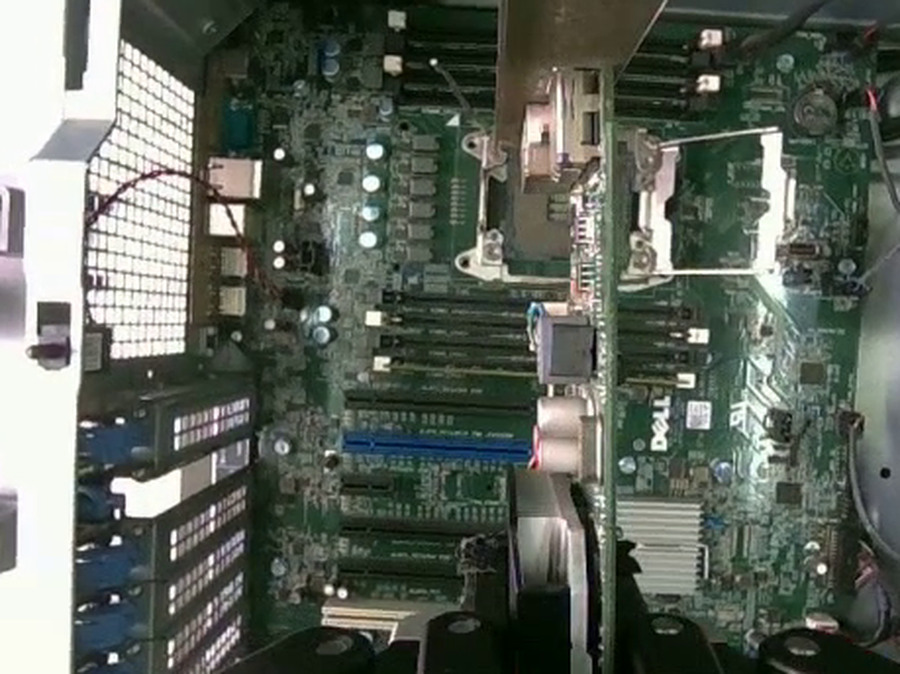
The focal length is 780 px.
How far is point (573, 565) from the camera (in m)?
0.119
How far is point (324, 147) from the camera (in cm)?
36.4
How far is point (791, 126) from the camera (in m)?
0.364
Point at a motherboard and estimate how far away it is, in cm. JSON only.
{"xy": [393, 279], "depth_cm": 36.6}
